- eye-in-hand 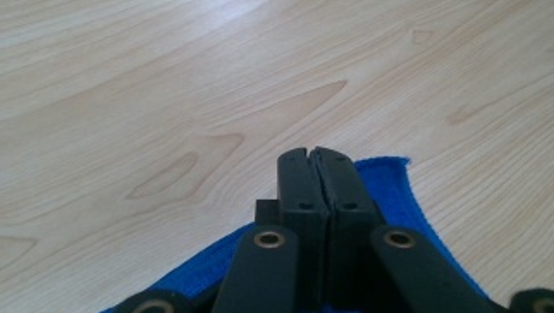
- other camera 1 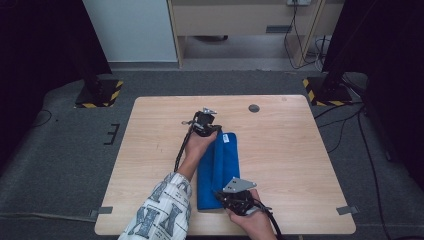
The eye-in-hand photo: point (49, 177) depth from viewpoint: 16.1 cm
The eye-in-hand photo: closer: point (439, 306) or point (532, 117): Point (439, 306)
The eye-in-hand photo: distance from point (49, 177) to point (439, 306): 16.3 cm
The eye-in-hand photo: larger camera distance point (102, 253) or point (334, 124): Point (334, 124)
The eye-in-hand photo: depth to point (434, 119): 21.4 cm
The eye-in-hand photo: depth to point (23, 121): 17.2 cm
